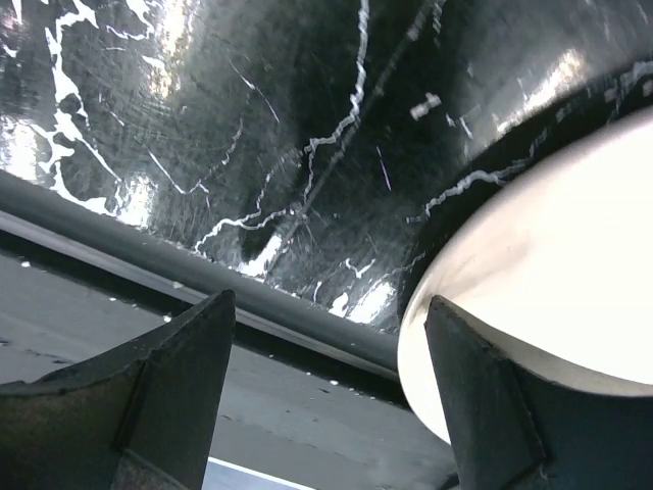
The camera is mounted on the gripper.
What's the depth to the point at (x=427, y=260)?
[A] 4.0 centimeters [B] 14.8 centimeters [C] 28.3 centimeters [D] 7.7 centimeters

B

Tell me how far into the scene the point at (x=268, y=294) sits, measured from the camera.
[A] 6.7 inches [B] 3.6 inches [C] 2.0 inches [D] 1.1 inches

A

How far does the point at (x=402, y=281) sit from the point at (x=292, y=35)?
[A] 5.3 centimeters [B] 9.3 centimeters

B

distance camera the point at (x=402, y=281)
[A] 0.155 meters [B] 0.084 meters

A

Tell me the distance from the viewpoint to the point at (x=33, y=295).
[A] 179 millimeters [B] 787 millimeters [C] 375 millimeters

A

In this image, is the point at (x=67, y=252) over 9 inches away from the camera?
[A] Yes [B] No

B

